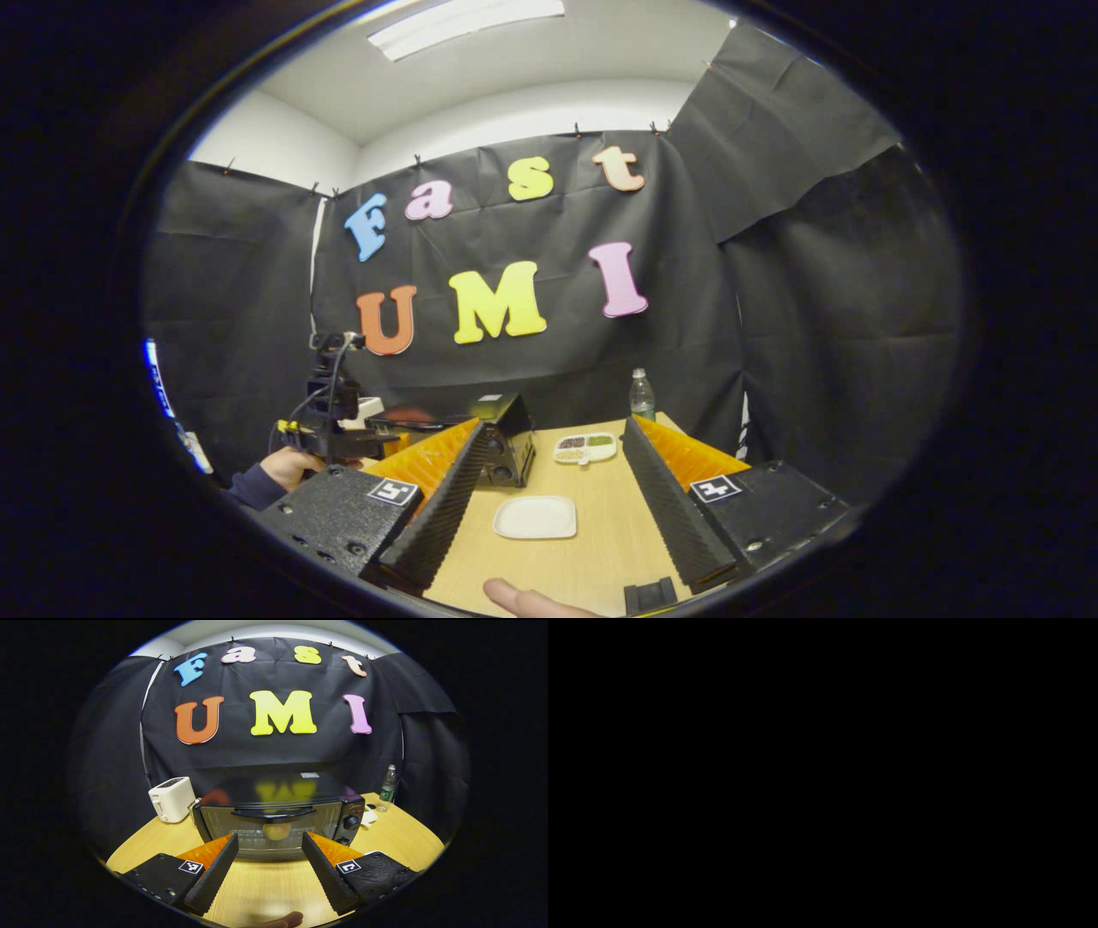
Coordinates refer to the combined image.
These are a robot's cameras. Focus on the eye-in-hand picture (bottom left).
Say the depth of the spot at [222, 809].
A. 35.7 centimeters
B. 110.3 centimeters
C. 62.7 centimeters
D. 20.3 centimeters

D

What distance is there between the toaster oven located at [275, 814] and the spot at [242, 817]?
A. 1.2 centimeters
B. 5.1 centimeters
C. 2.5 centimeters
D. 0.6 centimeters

B

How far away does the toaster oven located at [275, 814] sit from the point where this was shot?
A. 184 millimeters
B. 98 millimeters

A

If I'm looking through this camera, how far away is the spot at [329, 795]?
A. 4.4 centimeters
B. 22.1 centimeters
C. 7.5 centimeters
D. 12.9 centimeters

B

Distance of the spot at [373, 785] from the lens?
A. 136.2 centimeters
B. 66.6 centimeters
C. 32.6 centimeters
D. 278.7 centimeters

B

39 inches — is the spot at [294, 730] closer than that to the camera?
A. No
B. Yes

B

